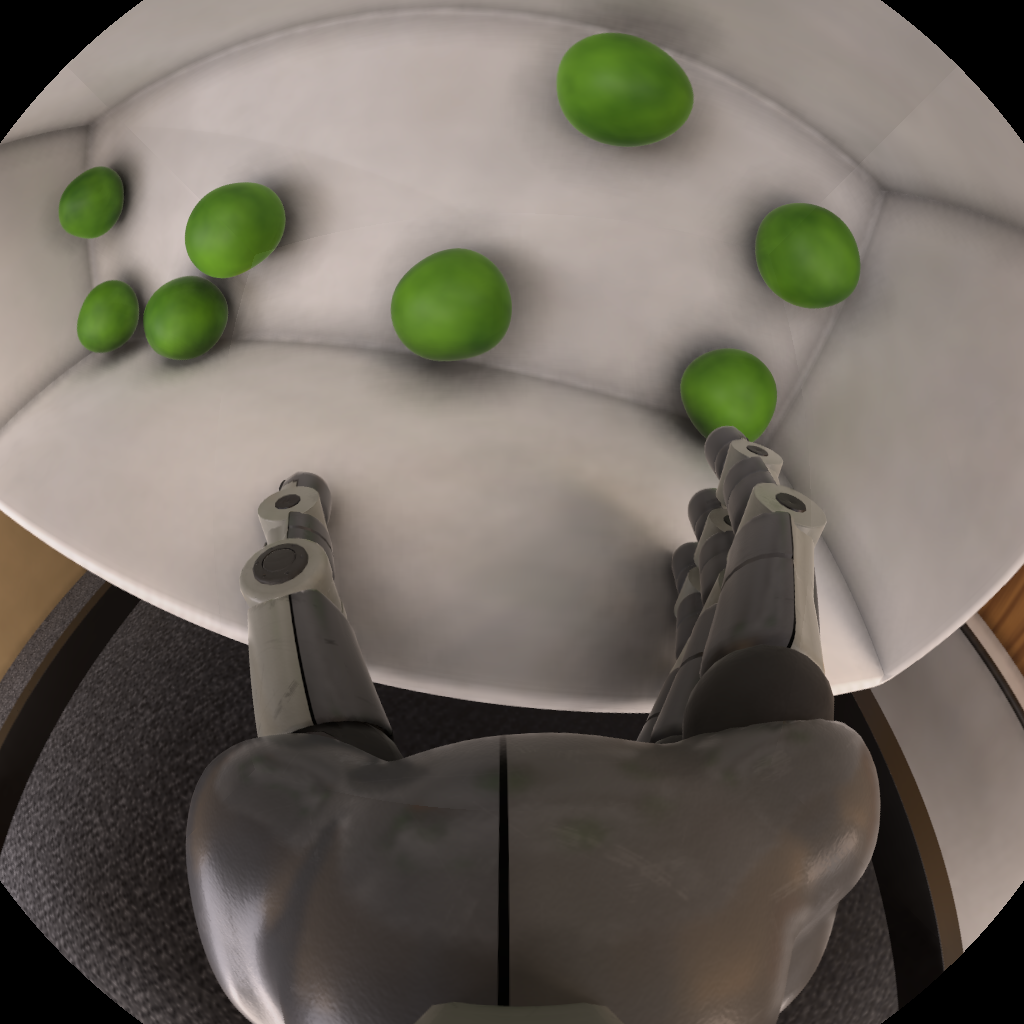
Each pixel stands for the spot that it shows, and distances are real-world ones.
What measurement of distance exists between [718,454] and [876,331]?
260 millimetres

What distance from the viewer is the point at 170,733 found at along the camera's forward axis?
1.869ft

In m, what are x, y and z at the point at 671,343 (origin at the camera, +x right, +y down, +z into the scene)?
(0.136, -0.144, 0.283)

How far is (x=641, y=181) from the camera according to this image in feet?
0.631

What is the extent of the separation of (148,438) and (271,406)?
0.096 m

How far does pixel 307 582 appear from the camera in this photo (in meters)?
0.090

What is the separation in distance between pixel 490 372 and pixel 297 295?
193 mm

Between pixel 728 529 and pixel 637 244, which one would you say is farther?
pixel 637 244

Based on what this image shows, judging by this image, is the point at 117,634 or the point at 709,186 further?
the point at 117,634

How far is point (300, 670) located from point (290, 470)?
145mm

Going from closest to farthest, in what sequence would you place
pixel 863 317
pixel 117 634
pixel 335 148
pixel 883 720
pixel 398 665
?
1. pixel 398 665
2. pixel 335 148
3. pixel 863 317
4. pixel 883 720
5. pixel 117 634

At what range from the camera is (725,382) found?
24.0 cm

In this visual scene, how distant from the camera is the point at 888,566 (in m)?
0.173

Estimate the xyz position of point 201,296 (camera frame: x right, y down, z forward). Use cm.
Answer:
(-26.7, -18.5, 21.2)

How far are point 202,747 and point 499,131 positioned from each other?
3.872ft

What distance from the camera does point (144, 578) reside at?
112 mm

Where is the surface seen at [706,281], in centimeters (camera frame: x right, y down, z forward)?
(15.7, -18.6, 24.0)

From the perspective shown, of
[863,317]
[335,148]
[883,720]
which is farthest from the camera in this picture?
[883,720]

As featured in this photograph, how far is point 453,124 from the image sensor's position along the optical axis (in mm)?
169

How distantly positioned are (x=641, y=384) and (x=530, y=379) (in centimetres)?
10.0

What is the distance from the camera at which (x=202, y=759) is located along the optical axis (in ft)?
1.785

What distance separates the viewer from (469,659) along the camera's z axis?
0.432 ft

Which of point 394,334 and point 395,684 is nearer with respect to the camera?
point 395,684
